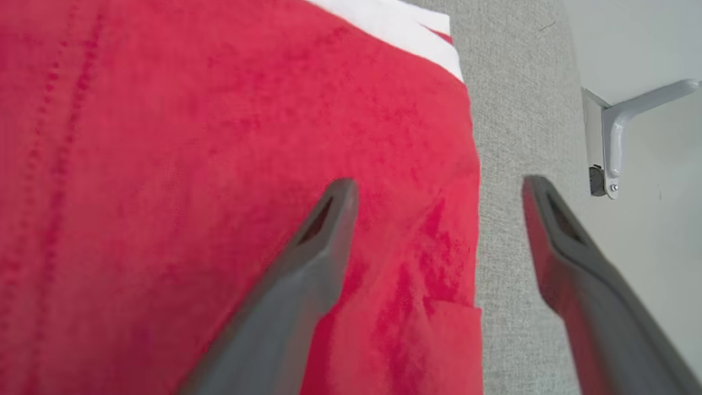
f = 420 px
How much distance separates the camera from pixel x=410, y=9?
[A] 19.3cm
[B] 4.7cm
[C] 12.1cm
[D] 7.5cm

[A] 19.3cm

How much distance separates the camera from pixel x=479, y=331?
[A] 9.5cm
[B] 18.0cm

[B] 18.0cm

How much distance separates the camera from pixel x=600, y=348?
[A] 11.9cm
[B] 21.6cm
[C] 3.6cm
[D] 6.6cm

[D] 6.6cm

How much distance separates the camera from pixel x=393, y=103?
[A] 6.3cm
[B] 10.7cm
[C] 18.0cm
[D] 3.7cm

[C] 18.0cm

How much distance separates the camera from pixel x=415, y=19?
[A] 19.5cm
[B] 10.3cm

[A] 19.5cm

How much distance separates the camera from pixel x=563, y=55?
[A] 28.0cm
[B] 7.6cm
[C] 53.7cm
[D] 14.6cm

[A] 28.0cm

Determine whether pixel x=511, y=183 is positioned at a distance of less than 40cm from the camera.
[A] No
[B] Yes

[B] Yes

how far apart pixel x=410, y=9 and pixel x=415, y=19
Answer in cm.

0.5cm

